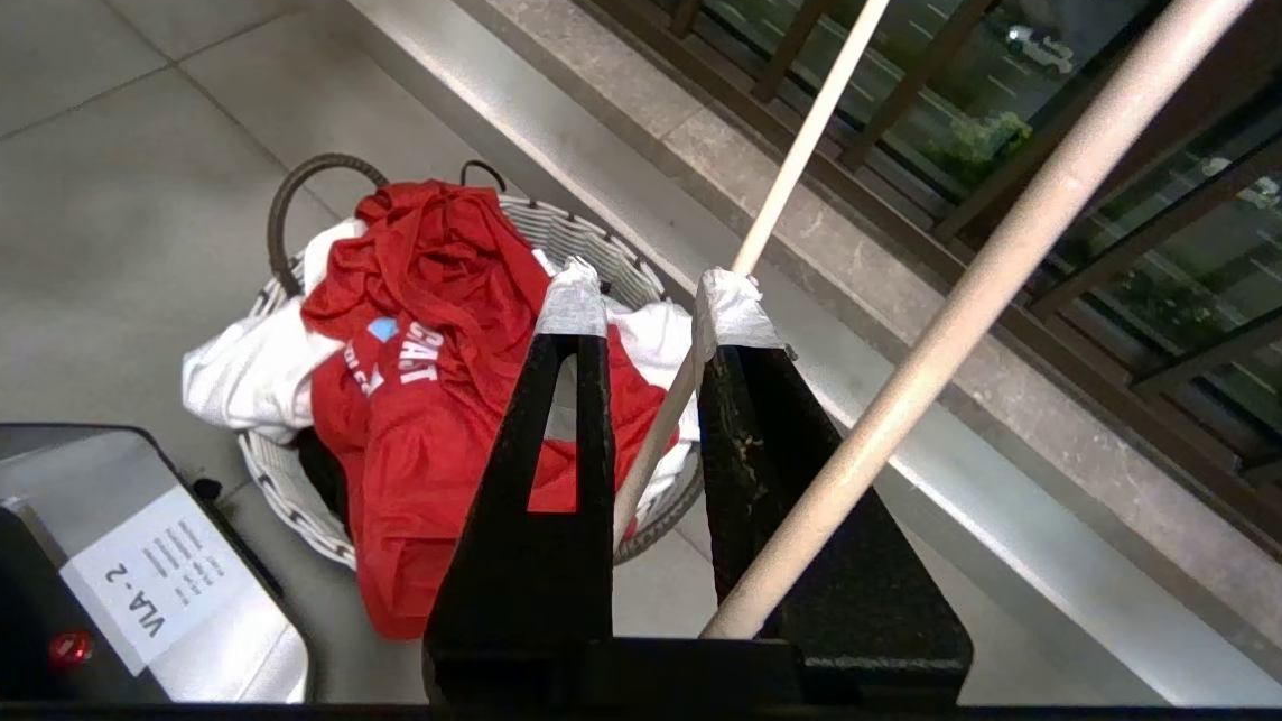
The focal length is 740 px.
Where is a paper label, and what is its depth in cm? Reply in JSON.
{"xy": [159, 573], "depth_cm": 55.2}
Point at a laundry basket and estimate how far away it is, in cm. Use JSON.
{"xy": [553, 229], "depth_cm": 70.2}
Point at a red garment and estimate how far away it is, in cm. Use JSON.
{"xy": [437, 270], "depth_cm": 58.3}
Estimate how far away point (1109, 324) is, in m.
0.757
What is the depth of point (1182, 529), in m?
0.726
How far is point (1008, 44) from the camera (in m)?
0.682
